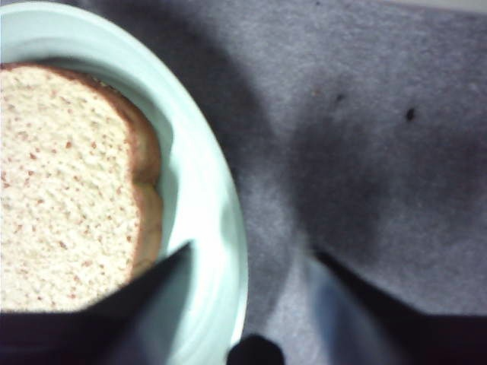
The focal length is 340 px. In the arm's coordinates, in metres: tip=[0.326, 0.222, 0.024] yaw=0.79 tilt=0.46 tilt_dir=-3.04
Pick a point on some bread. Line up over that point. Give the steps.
Bread: pixel (62, 191)
Going straight down, the gripper lands at: (249, 247)
Offset right in the picture: about -0.085 m
Offset up in the picture: about 0.019 m
Picture right, in the arm's axes = (cos(yaw), sin(yaw)) = (cos(0.79), sin(0.79)) = (0.704, 0.710)
Picture up, in the arm's axes = (-sin(yaw), cos(yaw)) = (-0.710, 0.704)
Move = offset right * picture right + offset up * picture up = -0.085 * (0.704, 0.710) + 0.019 * (-0.710, 0.704) = (-0.073, -0.047) m
New position = tip + move = (0.326, 0.222) + (-0.073, -0.047) = (0.253, 0.175) m
Length of the move = sqrt((-0.073)^2 + (-0.047)^2) = 0.087 m
Lined up before the move (within 0.02 m)? 0.087 >= 0.02, so no
